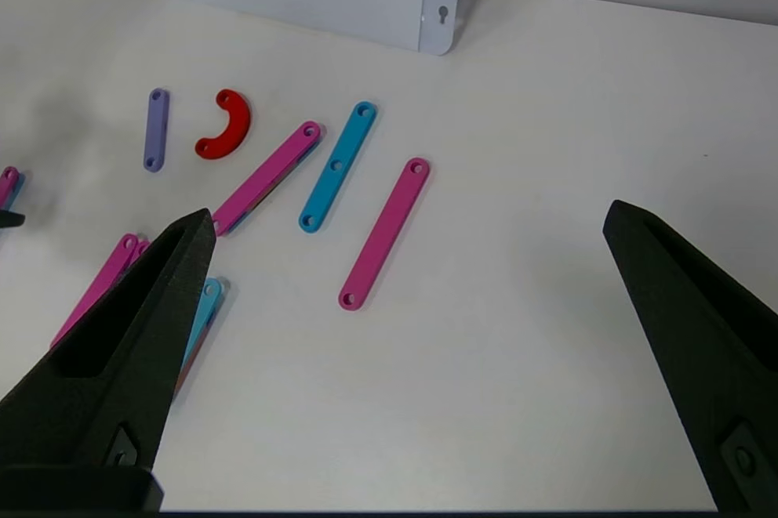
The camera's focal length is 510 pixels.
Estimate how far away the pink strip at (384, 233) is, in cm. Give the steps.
Actual size ≈ 13.0 cm
Opposite edges: (346, 309), (422, 159)
Apparent size = √((422 − 346)² + (309 − 159)²) = 168 px
Distance = focal length × actual size / apparent size = 510 × 13.0 / 168 = 39.5 cm
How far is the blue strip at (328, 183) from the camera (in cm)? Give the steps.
Actual size ≈ 12.0 cm
Opposite edges: (305, 231), (370, 102)
Apparent size = √((370 − 305)² + (231 − 102)²) = 144 px
Distance = focal length × actual size / apparent size = 510 × 12.0 / 144 = 42.5 cm
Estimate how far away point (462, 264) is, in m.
0.37
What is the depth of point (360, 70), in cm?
44.3
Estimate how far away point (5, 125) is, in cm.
57.8
